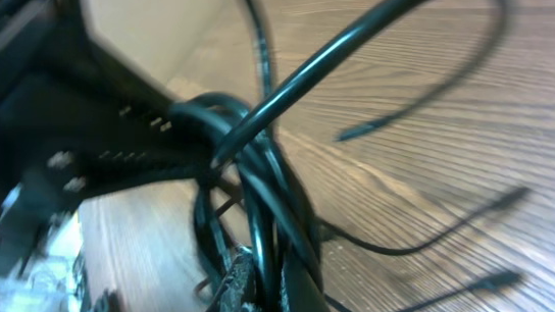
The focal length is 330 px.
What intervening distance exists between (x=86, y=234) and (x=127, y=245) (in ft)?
0.683

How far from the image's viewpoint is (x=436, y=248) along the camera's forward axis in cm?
26.7

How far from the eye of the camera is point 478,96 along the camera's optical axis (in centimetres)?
30.4

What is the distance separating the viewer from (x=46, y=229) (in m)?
3.200

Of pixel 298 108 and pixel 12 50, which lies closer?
pixel 12 50

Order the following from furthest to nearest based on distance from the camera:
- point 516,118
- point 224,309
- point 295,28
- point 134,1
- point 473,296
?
point 134,1, point 295,28, point 516,118, point 473,296, point 224,309

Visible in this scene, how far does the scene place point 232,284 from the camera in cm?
7.0

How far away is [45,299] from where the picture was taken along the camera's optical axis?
8.349 feet

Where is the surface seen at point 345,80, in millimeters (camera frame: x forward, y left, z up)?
(433, -89, 100)

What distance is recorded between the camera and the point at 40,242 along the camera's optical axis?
3.132 metres

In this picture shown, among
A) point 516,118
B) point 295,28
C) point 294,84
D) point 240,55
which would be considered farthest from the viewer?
point 240,55

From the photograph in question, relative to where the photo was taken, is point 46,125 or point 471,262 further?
point 471,262

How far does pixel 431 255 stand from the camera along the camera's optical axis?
0.878 ft

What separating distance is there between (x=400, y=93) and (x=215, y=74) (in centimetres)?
44.8

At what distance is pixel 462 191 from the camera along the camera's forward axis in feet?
0.901

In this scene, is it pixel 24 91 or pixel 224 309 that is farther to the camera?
pixel 24 91

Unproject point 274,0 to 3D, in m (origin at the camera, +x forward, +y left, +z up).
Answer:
(0.699, 0.005, 0.335)

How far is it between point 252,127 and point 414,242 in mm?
232

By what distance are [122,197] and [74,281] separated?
7.389 feet

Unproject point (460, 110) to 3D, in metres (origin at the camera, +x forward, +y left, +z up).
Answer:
(0.310, -0.173, 0.043)

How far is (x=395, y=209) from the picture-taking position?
11.99 inches

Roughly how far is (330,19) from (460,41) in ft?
0.758
